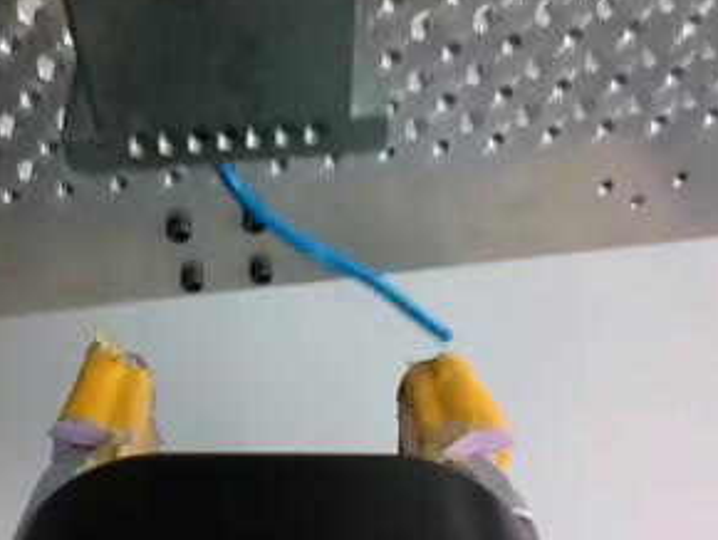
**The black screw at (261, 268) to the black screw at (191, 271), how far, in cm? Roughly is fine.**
3 cm.

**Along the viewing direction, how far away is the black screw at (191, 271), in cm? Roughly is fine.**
31 cm.

